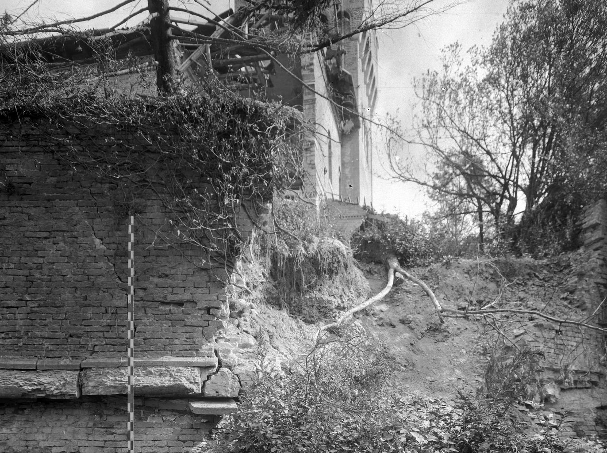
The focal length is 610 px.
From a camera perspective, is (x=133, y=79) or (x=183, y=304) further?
(x=133, y=79)

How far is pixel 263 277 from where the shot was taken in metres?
7.58

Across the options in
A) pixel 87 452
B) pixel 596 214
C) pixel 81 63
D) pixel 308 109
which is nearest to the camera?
pixel 87 452

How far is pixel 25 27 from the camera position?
7.36 metres

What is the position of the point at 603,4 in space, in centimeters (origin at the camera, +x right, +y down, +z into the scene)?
(576, -427, 1156)

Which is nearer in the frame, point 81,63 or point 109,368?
point 109,368

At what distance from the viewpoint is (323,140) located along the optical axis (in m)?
14.1

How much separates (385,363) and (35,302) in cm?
432

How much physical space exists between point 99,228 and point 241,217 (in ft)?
5.11

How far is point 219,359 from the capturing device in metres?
6.51

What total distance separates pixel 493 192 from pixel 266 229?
6996 mm

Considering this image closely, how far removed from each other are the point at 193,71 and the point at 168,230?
279 cm

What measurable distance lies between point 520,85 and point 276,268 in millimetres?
7369

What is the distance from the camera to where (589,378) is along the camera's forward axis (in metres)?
8.67

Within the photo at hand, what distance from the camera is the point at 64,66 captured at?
24.6 feet

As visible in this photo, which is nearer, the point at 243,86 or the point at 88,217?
the point at 88,217

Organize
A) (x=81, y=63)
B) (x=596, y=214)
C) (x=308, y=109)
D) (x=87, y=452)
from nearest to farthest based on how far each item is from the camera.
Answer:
1. (x=87, y=452)
2. (x=81, y=63)
3. (x=596, y=214)
4. (x=308, y=109)

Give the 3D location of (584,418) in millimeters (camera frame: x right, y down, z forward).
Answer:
(3958, 2709, 8376)

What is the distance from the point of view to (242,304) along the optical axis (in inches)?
272

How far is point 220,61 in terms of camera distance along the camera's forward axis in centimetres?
900

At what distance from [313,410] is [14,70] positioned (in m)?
5.11

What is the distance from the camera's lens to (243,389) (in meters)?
6.42

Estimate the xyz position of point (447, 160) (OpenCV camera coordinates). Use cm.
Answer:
(312, -142, 1313)
